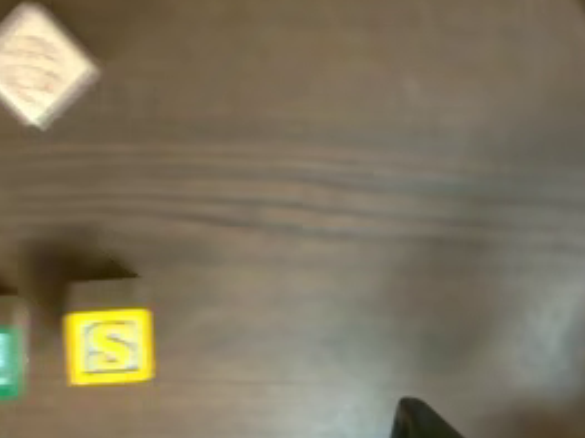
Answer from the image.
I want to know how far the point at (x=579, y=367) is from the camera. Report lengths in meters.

0.360 meters

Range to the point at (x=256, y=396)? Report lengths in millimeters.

324 millimeters

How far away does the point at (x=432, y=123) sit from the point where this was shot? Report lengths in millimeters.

305 millimeters

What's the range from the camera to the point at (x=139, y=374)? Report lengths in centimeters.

27.3 centimeters

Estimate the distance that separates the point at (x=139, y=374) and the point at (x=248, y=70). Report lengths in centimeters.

12.5 centimeters

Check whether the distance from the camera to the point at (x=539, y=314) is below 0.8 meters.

yes

